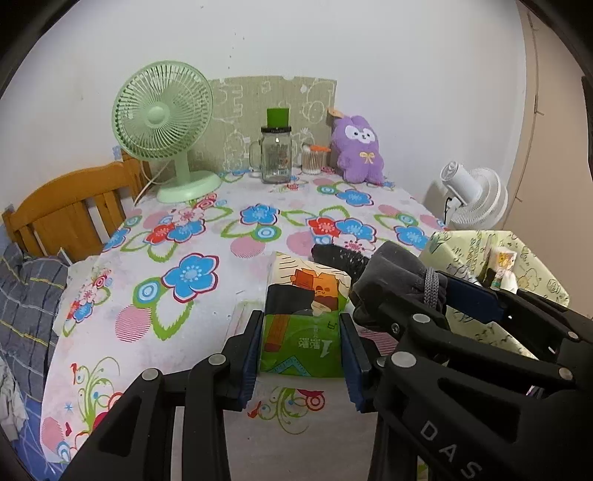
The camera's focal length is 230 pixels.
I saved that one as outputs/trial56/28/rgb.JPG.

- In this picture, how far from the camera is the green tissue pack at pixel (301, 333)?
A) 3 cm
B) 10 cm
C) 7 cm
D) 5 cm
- B)
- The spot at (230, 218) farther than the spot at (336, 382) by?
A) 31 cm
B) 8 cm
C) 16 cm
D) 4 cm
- A)
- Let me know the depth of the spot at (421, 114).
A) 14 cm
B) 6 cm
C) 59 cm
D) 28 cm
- C)
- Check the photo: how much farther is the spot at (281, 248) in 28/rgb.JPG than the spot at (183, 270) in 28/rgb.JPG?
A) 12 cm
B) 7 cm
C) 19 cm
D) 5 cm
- D)
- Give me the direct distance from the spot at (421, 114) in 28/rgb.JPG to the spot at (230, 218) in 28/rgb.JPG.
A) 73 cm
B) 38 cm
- A)
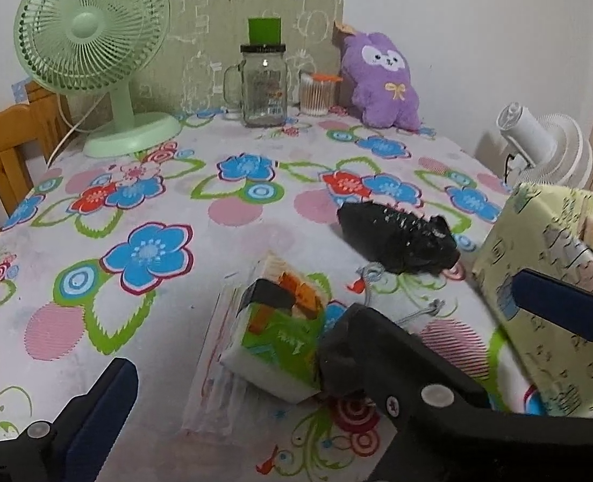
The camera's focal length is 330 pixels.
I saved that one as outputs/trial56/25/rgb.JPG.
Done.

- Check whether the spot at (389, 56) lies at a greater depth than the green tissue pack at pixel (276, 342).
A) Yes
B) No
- A)
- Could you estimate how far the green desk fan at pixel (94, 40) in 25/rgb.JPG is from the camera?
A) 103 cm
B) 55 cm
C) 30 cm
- C)
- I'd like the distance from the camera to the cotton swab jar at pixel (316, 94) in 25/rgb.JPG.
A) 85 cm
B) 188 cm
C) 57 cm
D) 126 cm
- C)
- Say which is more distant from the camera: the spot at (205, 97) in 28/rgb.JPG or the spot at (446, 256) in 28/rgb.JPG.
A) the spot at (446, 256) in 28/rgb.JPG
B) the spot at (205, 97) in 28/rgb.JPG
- B)
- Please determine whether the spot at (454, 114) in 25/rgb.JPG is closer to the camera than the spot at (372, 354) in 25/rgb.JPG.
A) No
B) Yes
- A)
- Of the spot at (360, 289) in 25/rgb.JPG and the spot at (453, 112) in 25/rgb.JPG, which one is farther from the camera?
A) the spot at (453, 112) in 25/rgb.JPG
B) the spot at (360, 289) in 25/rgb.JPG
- A)
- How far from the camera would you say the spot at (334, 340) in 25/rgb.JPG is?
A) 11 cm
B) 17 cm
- B)
